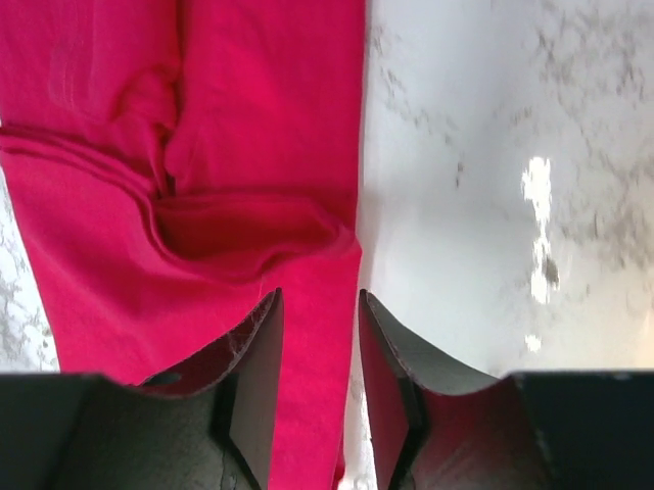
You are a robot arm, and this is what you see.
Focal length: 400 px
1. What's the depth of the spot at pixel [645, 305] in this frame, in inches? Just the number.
6.1
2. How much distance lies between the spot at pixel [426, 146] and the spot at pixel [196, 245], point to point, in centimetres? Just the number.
12.3
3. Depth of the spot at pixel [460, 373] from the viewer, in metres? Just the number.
0.077
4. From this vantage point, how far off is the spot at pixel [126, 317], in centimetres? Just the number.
22.8
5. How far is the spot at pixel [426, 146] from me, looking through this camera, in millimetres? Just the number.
163
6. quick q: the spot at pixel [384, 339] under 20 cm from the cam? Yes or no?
Yes.
